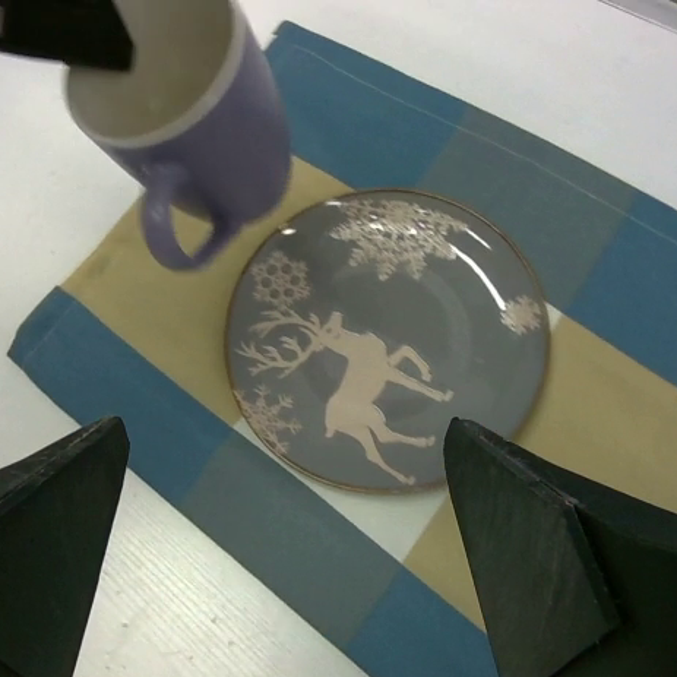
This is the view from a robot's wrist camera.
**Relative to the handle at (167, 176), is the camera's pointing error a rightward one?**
yes

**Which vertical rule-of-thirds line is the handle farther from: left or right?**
right

